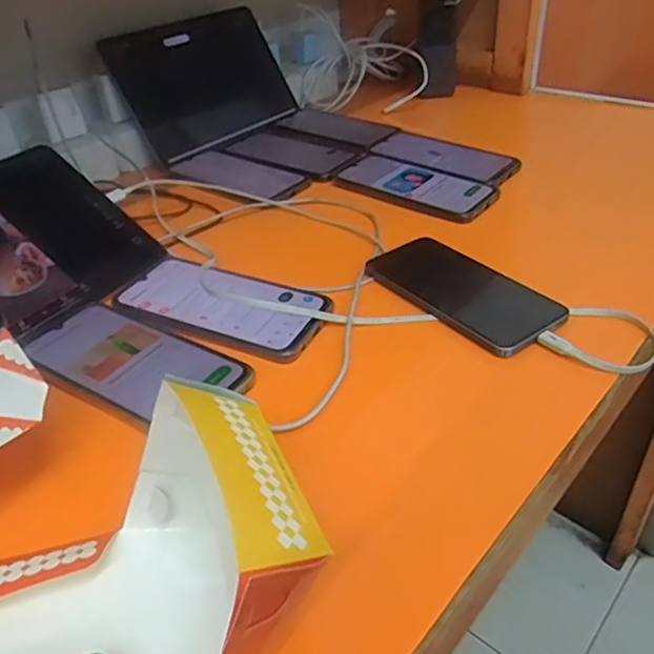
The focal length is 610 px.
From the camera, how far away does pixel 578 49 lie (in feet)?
4.113

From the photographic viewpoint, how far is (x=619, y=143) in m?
0.872

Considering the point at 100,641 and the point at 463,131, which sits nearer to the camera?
the point at 100,641

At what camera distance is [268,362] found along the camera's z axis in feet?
1.458

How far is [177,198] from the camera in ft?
2.186

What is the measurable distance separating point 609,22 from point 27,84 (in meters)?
1.014

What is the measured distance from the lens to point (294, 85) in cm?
86.6

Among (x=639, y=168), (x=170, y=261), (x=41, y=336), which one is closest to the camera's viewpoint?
(x=41, y=336)

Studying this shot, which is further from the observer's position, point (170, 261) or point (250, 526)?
point (170, 261)

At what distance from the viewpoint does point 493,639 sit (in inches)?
41.67

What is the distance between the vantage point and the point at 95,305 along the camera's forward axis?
19.61 inches

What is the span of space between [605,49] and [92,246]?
1.116 m

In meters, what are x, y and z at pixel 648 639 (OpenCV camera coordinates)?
(0.557, 0.543, 1.067)

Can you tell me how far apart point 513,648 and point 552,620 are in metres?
0.097

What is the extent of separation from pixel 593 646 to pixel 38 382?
3.545 ft

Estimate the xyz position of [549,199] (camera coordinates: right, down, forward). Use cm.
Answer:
(37.2, -21.4, 102.9)

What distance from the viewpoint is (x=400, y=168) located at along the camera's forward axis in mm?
686

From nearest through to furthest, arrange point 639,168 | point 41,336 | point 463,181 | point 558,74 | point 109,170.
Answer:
point 41,336, point 463,181, point 109,170, point 639,168, point 558,74

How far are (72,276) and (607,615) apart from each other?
107.9 centimetres

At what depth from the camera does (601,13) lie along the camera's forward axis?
1.124m

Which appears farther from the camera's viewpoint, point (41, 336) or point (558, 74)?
point (558, 74)

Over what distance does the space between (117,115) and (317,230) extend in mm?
311

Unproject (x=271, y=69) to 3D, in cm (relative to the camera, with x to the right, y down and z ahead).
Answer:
(-7.6, -35.3, 84.5)
